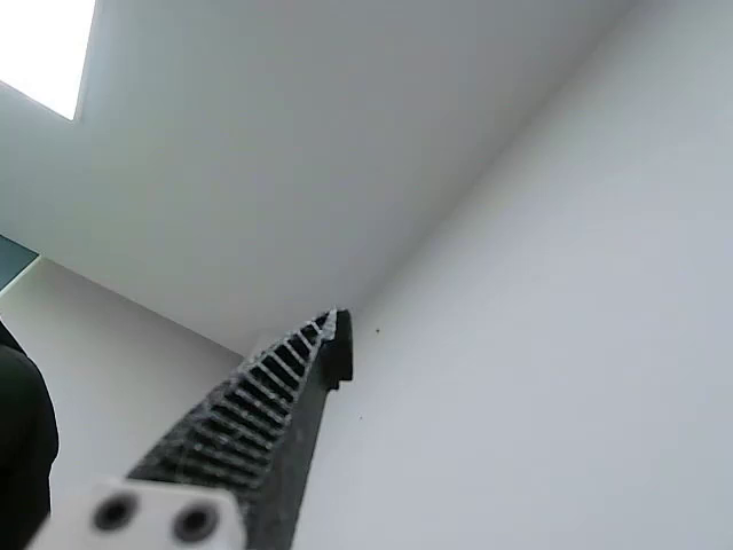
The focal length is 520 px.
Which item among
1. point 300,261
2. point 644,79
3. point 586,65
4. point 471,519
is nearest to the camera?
point 471,519

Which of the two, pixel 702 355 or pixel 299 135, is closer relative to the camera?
pixel 702 355

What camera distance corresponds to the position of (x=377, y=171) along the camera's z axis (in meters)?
1.364

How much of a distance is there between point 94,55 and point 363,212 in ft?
2.543

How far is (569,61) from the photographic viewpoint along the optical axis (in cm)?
114.1

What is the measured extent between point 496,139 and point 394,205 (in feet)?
1.034

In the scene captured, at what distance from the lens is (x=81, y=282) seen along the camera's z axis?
6.022ft

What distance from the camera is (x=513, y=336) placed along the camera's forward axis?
80.1 cm

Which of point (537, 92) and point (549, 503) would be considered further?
point (537, 92)

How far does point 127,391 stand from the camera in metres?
1.689

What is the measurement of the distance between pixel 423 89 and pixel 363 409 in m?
0.743

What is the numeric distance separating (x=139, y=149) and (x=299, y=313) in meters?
0.690

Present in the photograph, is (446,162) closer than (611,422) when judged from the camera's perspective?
No

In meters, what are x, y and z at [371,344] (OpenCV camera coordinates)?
(0.029, 0.199, 1.334)

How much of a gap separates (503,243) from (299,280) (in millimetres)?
781

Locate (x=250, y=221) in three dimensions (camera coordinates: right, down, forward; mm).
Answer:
(-323, -132, 1525)

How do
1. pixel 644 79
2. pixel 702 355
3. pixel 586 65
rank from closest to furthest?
pixel 702 355, pixel 644 79, pixel 586 65

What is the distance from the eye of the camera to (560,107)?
1.167 metres

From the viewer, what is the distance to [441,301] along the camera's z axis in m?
1.109

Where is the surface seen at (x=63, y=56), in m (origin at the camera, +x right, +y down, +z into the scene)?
(-0.724, -0.512, 1.271)

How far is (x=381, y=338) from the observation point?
4.234 feet

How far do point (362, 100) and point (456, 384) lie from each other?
0.729m

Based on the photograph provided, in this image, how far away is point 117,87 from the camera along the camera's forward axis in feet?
4.348
